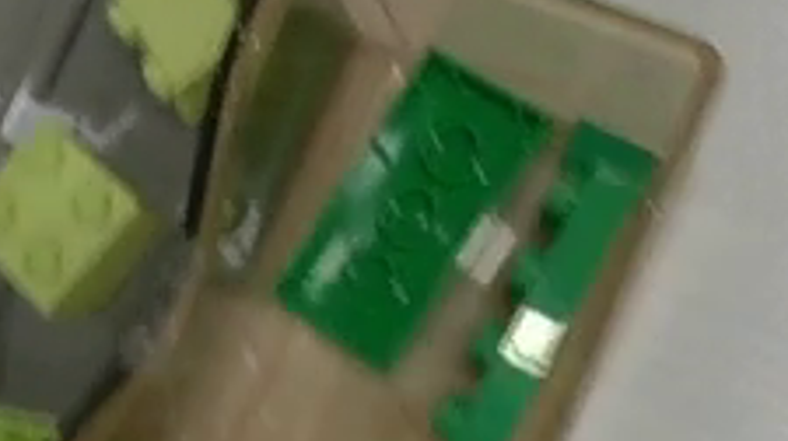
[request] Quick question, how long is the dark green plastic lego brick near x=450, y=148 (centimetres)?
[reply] 6.1
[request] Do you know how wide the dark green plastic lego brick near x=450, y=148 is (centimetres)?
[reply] 3.0
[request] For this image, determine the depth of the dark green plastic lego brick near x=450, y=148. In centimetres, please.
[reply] 29.1
